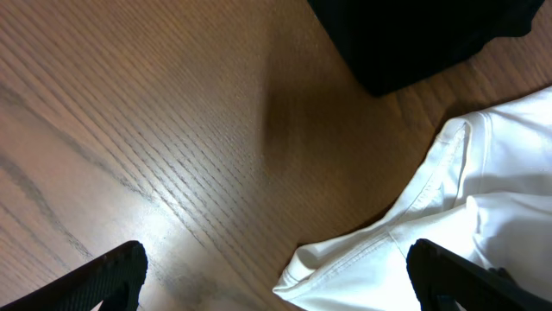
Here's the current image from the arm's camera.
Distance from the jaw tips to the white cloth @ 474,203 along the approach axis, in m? 0.109 metres
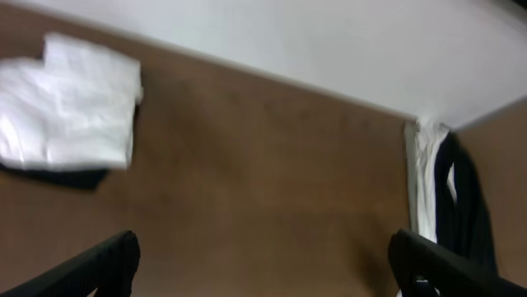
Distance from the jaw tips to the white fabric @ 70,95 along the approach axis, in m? 0.327 metres
